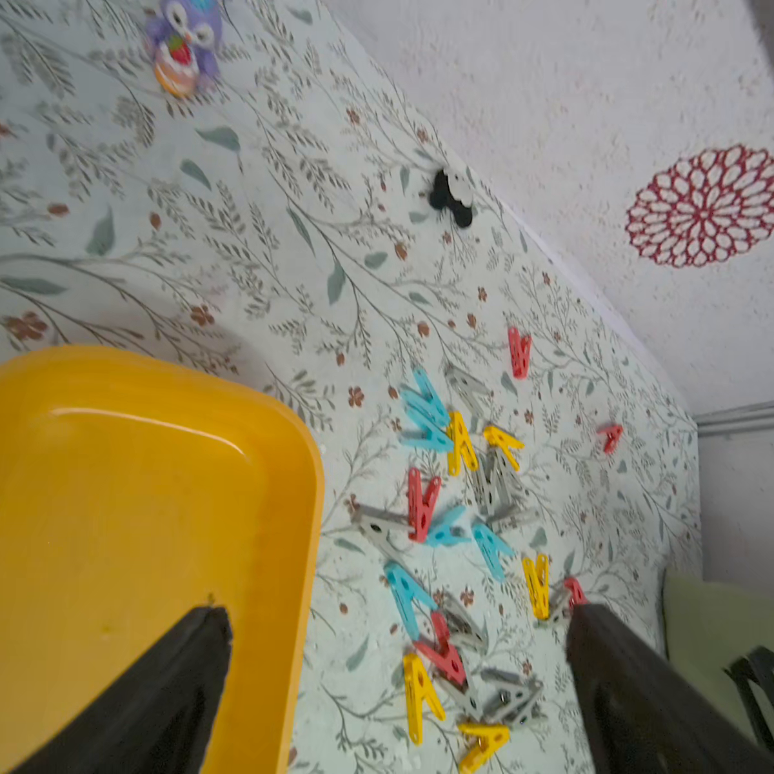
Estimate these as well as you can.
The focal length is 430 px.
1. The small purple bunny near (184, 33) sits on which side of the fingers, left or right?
left
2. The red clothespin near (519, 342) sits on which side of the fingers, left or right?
right
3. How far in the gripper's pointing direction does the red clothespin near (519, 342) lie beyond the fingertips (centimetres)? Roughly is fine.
39 cm
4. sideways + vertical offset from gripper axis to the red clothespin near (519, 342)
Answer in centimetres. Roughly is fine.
right 12 cm, down 9 cm
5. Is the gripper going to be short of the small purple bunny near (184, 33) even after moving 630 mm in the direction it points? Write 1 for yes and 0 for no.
0
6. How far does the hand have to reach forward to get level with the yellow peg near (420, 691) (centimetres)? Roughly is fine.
13 cm
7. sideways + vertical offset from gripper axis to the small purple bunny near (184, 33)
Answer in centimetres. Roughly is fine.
left 14 cm, up 15 cm
